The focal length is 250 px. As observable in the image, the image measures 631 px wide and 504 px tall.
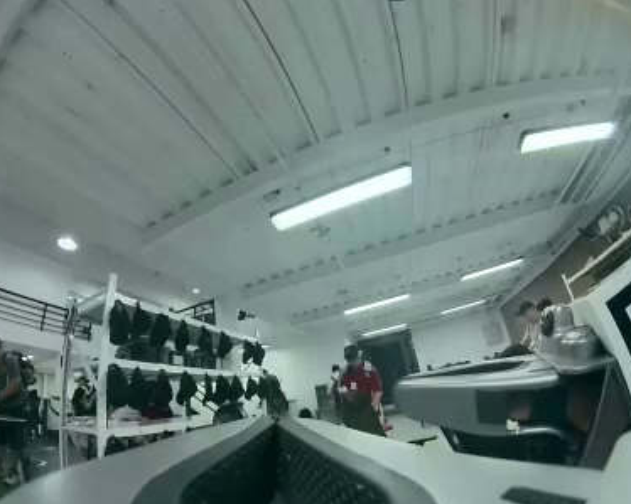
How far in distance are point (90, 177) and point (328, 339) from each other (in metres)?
5.206

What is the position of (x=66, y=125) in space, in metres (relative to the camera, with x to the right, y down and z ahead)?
(-1.645, -0.971, 1.205)

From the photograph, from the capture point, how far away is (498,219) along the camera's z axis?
10.924 feet

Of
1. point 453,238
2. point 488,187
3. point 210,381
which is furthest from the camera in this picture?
point 453,238

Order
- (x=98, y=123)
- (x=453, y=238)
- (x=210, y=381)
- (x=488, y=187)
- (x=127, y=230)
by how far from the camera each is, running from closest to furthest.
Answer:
(x=98, y=123)
(x=210, y=381)
(x=127, y=230)
(x=488, y=187)
(x=453, y=238)

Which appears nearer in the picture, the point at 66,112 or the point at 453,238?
the point at 66,112

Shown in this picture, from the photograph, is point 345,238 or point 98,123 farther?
point 345,238

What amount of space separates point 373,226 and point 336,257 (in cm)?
60.5

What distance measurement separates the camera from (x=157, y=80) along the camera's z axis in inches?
49.75

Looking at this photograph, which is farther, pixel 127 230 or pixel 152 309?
pixel 127 230

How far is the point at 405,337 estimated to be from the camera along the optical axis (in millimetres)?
5825

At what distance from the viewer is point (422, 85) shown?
1730 mm

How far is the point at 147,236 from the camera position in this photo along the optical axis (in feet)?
7.456

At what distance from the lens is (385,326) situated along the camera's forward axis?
540.6 centimetres

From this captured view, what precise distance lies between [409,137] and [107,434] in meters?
2.836

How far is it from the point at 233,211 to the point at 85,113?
5.011 feet

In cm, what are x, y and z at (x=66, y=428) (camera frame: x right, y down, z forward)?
(-159.8, 111.5, 91.7)

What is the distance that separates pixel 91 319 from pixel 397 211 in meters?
3.286

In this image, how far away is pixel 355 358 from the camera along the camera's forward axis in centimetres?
281.3

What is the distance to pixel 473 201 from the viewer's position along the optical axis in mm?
3108

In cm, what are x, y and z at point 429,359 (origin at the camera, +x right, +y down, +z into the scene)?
(277.3, 246.1, 555.9)

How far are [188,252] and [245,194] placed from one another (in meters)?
1.318

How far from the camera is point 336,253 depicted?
334.9cm
